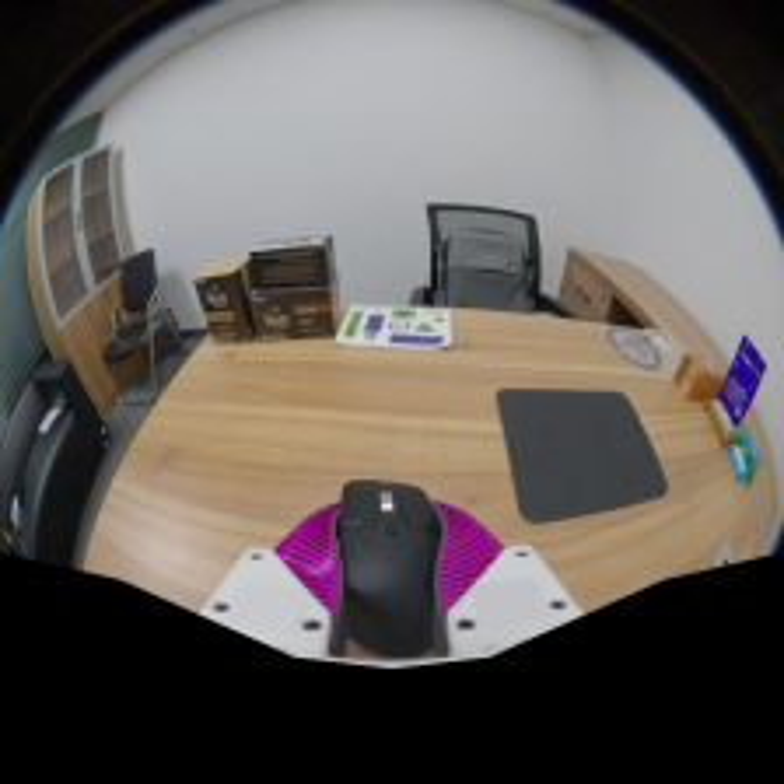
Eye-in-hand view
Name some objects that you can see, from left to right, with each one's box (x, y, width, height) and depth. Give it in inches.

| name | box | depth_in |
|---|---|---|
| brown cardboard box | [192, 256, 64, 84] | 17.6 |
| brown cardboard box | [252, 276, 88, 67] | 19.4 |
| black chair | [410, 203, 168, 115] | 34.8 |
| black mouse pad | [497, 388, 171, 134] | 13.3 |
| wooden sideboard | [560, 248, 168, 123] | 37.5 |

